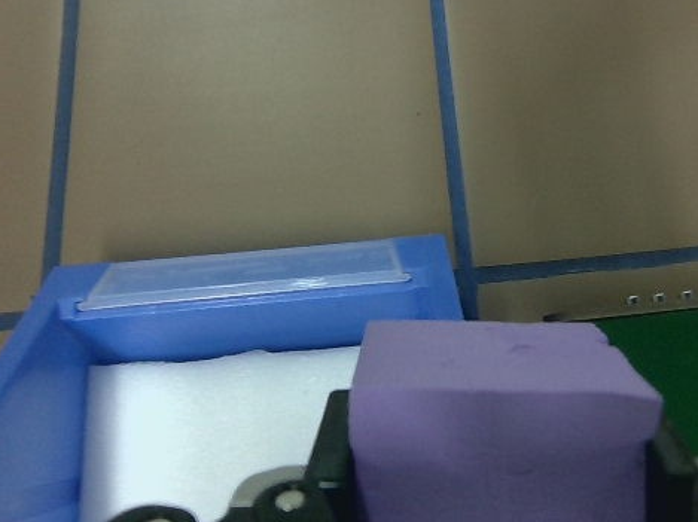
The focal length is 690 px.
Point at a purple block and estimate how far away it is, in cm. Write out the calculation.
Pixel: (506, 429)
Endpoints: (350, 427), (657, 427)
Size in pixels = 657 - 350 = 307 px
True size: about 5.7 cm
Distance = focal length * true size / size in pixels = 690 * 5.7 / 307 = 12.8 cm
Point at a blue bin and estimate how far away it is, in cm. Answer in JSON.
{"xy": [287, 299], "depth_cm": 33.6}
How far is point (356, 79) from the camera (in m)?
0.45
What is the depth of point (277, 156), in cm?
42.9
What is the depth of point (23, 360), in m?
0.29
